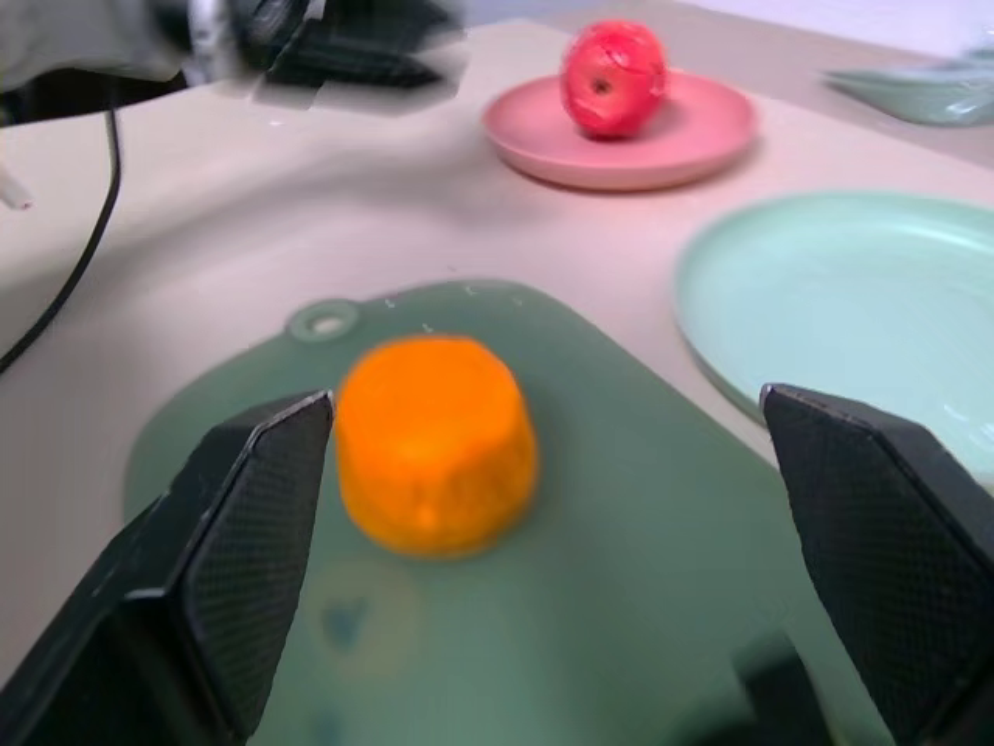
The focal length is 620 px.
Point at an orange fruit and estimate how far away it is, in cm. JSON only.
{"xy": [437, 451], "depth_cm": 17.0}
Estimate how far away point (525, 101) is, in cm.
49.0
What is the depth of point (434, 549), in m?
0.182
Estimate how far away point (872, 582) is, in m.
0.071
